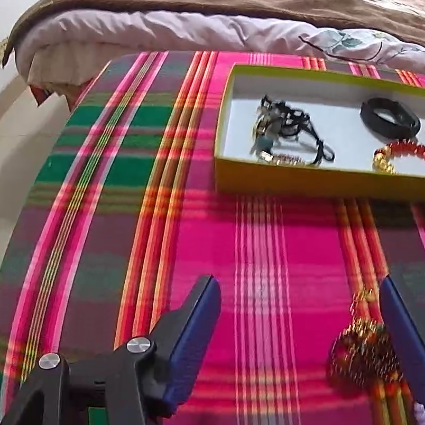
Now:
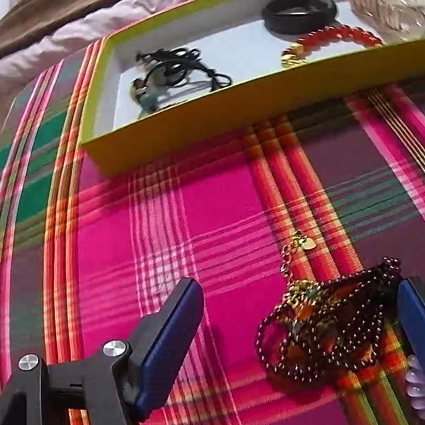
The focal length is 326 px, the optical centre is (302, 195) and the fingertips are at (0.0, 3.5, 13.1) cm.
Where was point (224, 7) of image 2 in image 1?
[334, 85]
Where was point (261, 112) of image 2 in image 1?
[354, 193]
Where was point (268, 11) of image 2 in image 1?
[367, 106]
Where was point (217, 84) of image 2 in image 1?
[323, 155]
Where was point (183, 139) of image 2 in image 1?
[291, 188]
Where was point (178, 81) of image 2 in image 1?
[289, 135]
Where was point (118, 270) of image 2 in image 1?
[217, 268]
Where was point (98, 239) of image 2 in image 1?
[200, 236]
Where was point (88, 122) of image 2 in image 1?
[219, 140]
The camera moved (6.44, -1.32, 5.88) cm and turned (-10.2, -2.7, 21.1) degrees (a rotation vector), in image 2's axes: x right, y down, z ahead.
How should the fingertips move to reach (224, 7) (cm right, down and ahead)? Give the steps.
Same point in image 1: (334, 85)
Lens distortion: too large to triangulate
Depth by eye ≈ 25.0 cm
Right of the camera ≈ -7.0 cm
Down from the camera ≈ -16.8 cm
From the fingertips = (right, down, depth) − fingertips = (-7.0, -16.8, 25.0) − (0.0, 3.5, 13.1) = (-7.0, -20.3, 11.9) cm
Between the fingers? no
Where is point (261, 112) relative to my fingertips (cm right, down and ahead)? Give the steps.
Same point in image 1: (354, 193)
Lens distortion: small
With the camera's turn undone = (354, 193) rotated by (10.2, 2.7, -21.1) degrees = (356, 113)
Shift in x = 356 − 261 = 95 px
Pixels from centre = 356 − 302 = 54 px
Depth = (focal length × move right − pixels from centre × move ahead) / shift = (326 × 6.44 − 54 × 5.88) / 95 = (2099.44 − 317.52) / 95 = 1781.92 / 95 = 18.8 cm
Right of the camera = (x − centre x) × depth / focal length = (261 − 302) × 18.8 / 326 = -2.4 cm
Down from the camera = (y − centre y) × depth / focal length = (112 − 195) × 18.8 / 326 = -4.8 cm
From the fingertips = (right, down, depth) − fingertips = (-2.4, -4.8, 18.8) − (0.0, 3.5, 13.1) = (-2.4, -8.3, 5.7) cm
Between the fingers? no
